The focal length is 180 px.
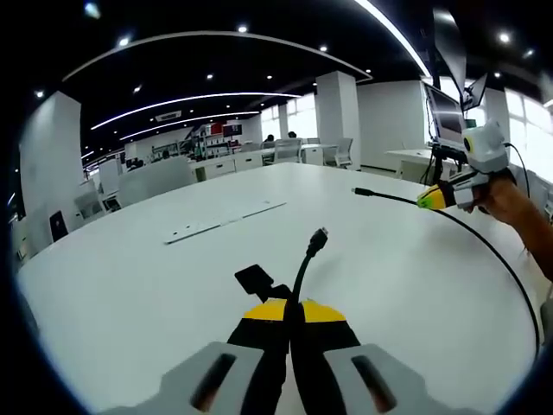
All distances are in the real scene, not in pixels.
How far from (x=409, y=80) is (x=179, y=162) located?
5.217 metres

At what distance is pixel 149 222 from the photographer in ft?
1.330

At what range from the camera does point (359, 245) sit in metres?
0.254

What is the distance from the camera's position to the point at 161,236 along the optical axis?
1.074 feet

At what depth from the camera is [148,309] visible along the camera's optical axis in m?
0.151

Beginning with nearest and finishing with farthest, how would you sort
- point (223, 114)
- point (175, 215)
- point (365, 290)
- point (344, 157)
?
point (365, 290) → point (175, 215) → point (344, 157) → point (223, 114)

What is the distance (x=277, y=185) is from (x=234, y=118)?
21.568 ft

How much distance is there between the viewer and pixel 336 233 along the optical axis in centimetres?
29.2

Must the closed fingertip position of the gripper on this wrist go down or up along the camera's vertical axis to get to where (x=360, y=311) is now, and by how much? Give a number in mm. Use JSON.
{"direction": "down", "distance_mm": 45}

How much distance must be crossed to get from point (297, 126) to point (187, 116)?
4.043 meters

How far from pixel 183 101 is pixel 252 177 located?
214.18 inches

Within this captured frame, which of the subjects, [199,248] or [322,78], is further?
[322,78]

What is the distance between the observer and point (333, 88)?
344.6 cm

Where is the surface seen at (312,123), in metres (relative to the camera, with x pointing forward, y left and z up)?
(5.515, -0.760, 2.990)

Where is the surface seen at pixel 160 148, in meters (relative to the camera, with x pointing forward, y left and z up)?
(4.847, 4.454, 2.245)

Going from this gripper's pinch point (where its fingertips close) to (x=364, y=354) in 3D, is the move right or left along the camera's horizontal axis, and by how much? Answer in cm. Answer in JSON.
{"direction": "right", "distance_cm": 3.1}

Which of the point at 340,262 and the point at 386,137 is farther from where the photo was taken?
the point at 386,137

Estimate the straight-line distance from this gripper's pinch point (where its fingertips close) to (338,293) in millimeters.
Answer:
83

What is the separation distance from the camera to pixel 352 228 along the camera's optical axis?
11.84 inches

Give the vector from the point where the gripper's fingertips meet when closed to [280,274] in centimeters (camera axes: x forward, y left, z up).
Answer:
(9.1, 0.9, -2.4)

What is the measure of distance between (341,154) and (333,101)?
4.895ft

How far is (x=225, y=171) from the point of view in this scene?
2162 millimetres

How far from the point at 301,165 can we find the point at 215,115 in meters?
6.397

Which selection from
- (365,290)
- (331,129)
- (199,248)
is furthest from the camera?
(331,129)

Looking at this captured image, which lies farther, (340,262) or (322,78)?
(322,78)

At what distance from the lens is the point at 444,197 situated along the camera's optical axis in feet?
0.653

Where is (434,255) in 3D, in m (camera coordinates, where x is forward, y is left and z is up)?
(0.198, -0.210, -0.061)
